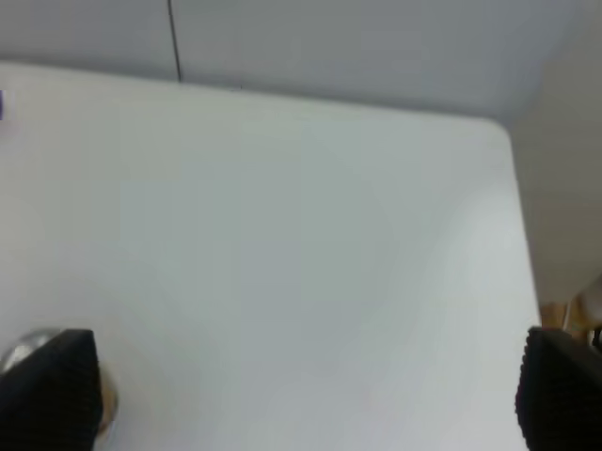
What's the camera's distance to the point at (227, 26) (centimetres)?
Looks like 62.7 centimetres.
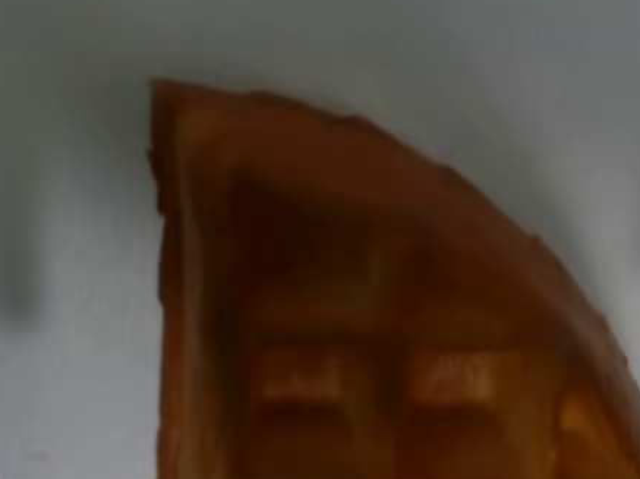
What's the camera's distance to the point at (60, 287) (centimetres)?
Looks like 14.2 centimetres.
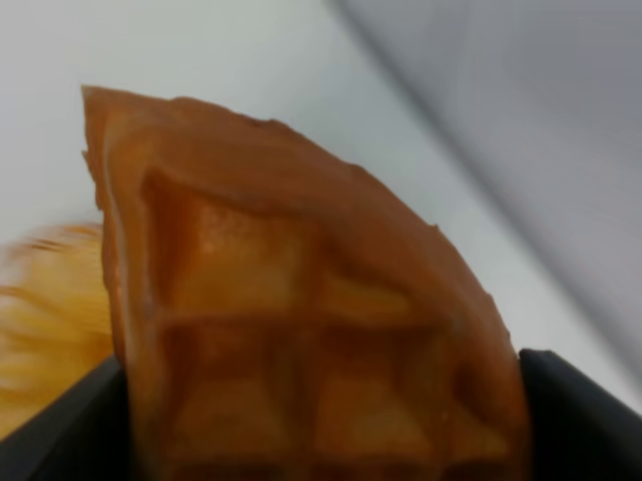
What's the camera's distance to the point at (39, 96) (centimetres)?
Looks like 39.6 centimetres.
